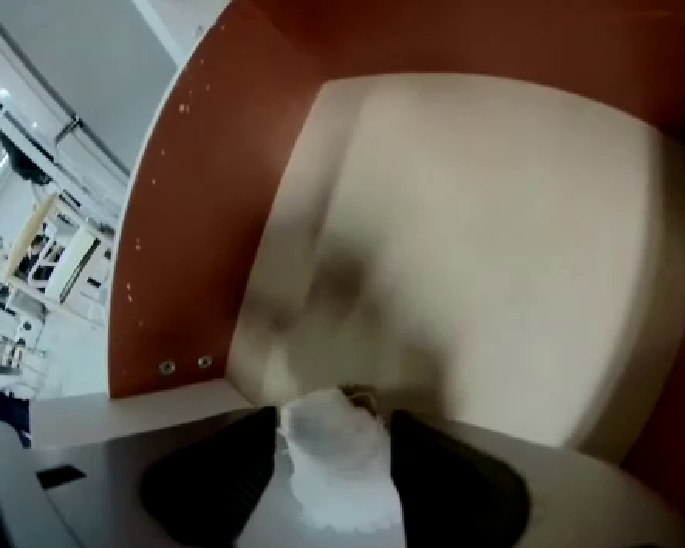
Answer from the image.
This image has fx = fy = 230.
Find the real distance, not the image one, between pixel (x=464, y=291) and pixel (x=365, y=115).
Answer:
0.123 meters
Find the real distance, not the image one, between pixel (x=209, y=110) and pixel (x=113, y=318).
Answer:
0.135 meters
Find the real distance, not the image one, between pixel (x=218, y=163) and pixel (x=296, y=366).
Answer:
0.140 meters
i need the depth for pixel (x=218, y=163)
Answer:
0.130 meters
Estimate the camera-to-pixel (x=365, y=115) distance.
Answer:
0.138 meters
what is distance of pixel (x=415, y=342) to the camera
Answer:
0.110 meters
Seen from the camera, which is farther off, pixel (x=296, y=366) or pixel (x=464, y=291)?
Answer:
pixel (x=296, y=366)
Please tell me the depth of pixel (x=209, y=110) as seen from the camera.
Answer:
0.112 meters
